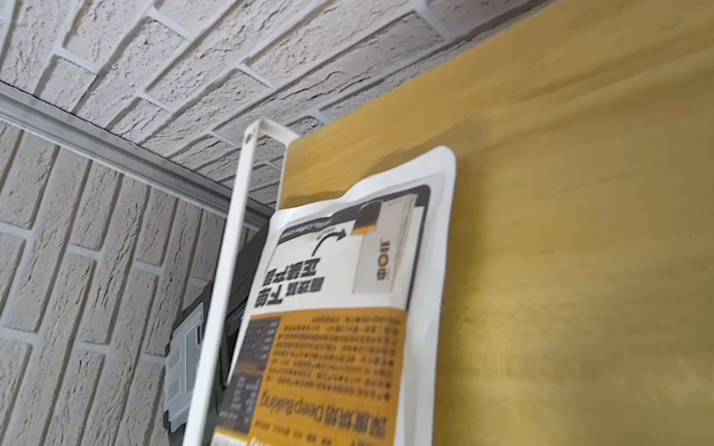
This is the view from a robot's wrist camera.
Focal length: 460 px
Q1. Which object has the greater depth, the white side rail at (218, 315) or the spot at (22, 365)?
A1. the spot at (22, 365)

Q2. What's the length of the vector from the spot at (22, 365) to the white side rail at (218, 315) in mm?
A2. roughly 521 mm

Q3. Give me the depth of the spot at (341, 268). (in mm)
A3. roughly 155 mm

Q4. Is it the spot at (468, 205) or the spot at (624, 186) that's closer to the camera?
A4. the spot at (624, 186)

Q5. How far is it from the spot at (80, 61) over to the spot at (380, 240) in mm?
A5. roughly 474 mm

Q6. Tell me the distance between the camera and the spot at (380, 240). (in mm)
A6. roughly 150 mm

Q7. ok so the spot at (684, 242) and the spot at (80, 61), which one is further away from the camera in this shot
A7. the spot at (80, 61)

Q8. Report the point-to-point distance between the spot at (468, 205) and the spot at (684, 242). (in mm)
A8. roughly 54 mm

